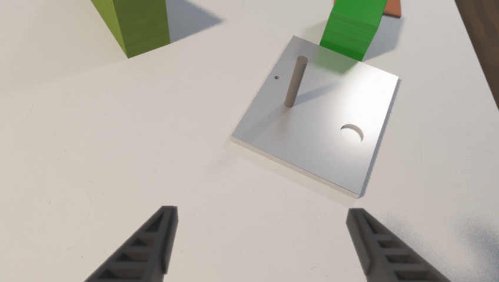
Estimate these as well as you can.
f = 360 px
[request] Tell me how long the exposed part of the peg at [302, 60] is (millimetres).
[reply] 65mm
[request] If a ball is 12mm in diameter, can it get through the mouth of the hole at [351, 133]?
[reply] yes
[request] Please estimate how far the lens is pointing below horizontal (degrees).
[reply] 58°
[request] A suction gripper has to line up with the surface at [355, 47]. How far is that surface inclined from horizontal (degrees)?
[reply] 90°
